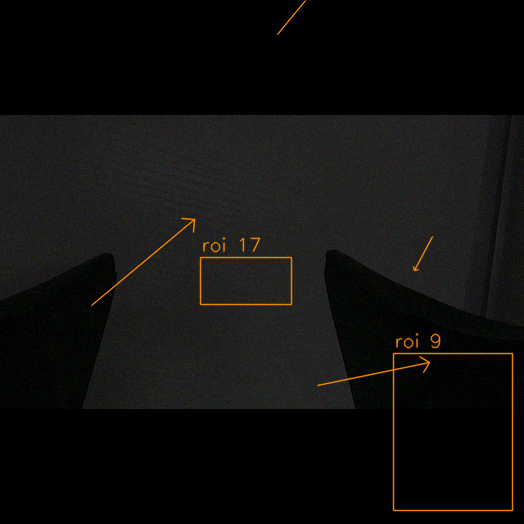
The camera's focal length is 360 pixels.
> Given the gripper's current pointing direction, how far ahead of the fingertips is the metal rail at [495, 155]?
17.8 cm
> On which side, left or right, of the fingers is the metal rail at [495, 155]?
right
